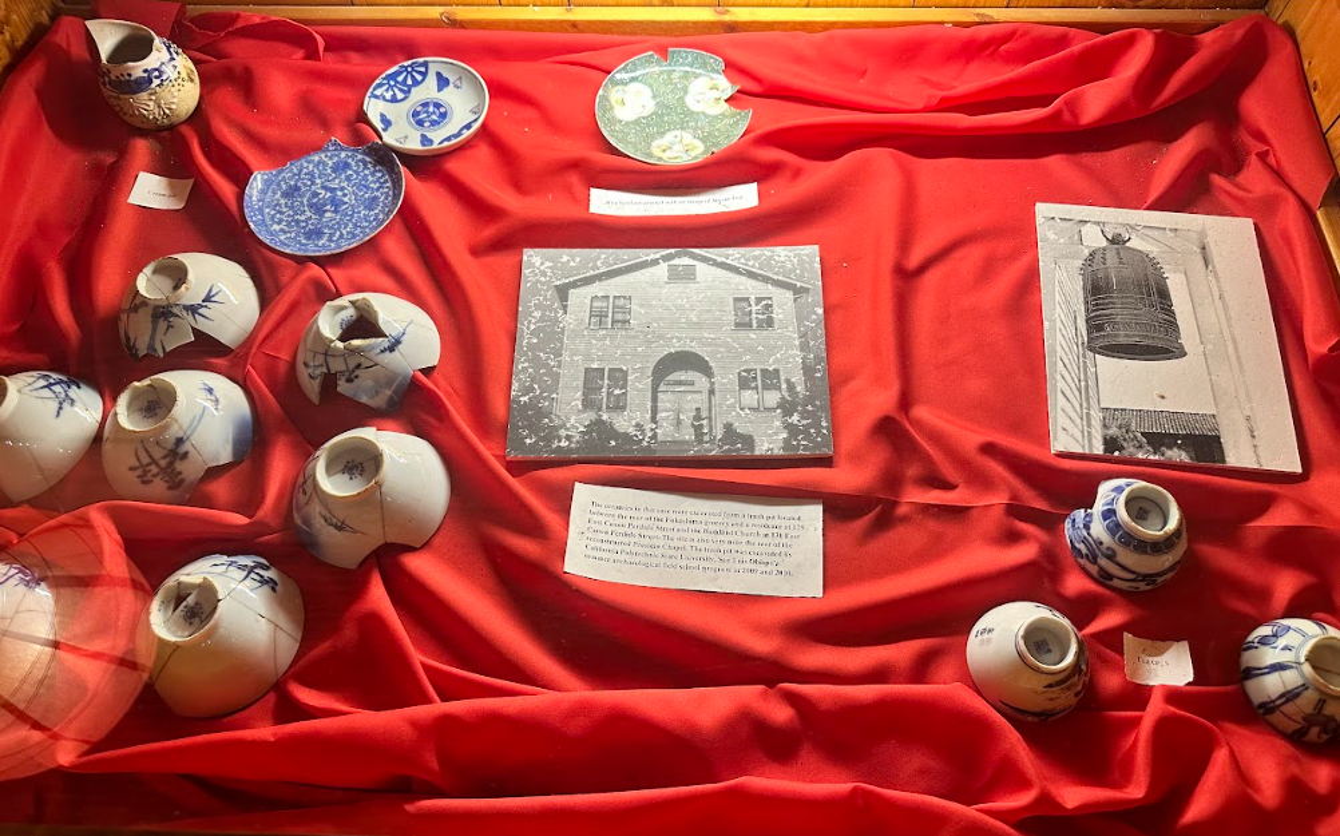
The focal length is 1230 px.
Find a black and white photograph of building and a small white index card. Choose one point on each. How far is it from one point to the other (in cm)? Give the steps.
Black and white photograph of building: at (672, 353), depth: about 99.5 cm
Small white index card: at (697, 542), depth: about 91.2 cm
Offset across the image: about 14.5 cm
Depth offset = 99.5 - 91.2 = 8.3 cm
Total distance = sqrt(offset across the image^2 + depth offset^2) = sqrt(14.5^2 + 8.3^2) = 16.7 cm
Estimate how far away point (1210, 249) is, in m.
1.042
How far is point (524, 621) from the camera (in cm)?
89.5
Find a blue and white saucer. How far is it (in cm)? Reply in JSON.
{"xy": [325, 198], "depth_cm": 107.6}
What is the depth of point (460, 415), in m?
0.963
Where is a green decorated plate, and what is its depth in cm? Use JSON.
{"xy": [669, 107], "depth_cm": 113.5}
